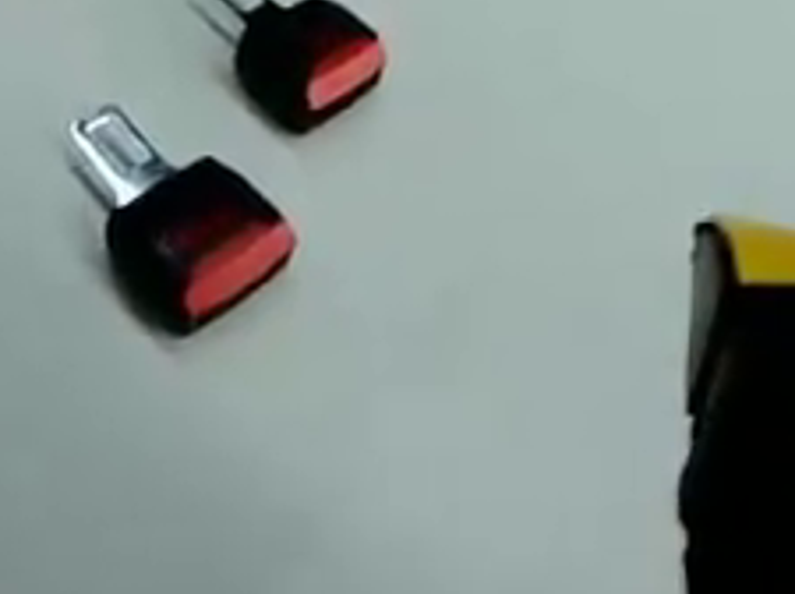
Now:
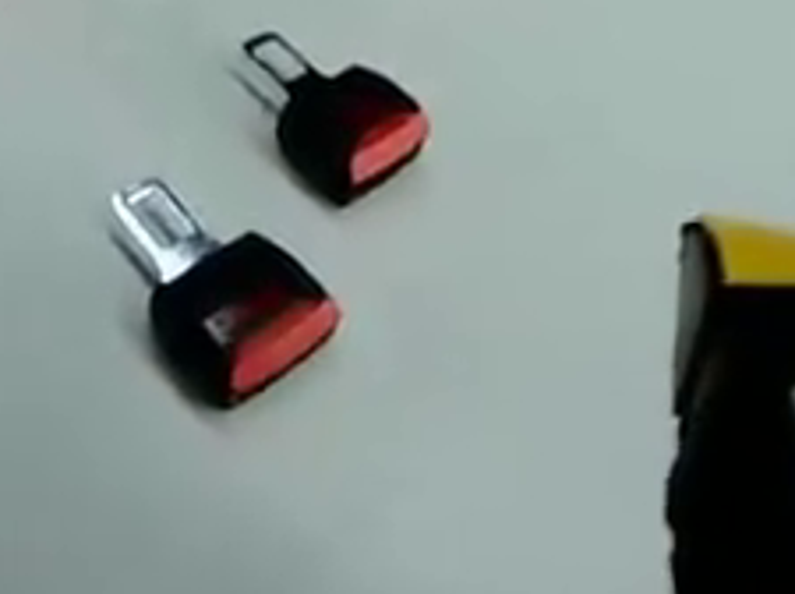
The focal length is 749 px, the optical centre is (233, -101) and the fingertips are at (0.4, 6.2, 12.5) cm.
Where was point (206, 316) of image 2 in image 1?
[160, 238]
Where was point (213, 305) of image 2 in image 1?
[167, 228]
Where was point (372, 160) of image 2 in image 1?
[330, 88]
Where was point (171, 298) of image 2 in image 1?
[126, 222]
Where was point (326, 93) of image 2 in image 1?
[283, 23]
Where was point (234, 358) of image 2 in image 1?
[188, 280]
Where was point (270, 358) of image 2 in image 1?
[225, 281]
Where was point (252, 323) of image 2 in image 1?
[206, 245]
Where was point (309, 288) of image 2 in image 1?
[264, 211]
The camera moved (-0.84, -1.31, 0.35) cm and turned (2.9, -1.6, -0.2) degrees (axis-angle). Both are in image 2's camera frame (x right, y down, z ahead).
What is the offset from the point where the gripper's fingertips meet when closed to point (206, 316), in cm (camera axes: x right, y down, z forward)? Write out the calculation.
Same point in image 1: (160, 238)
Lens distortion: too large to triangulate
Depth by eye ≈ 20.4 cm
Right of the camera ≈ -0.8 cm
Down from the camera ≈ 12.8 cm
Offset = (right, down, depth) - fingertips = (-0.8, 12.8, 20.4) - (0.4, 6.2, 12.5) = (-1.2, 6.6, 7.9) cm
Would closing now pinch that exact spot? no
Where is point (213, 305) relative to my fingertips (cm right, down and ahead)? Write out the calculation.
Same point in image 1: (167, 228)
Lens distortion: too large to triangulate
Depth by eye ≈ 20.8 cm
Right of the camera ≈ -0.6 cm
Down from the camera ≈ 12.6 cm
Offset = (right, down, depth) - fingertips = (-0.6, 12.6, 20.8) - (0.4, 6.2, 12.5) = (-1.0, 6.4, 8.3) cm
Would closing now pinch that exact spot? no
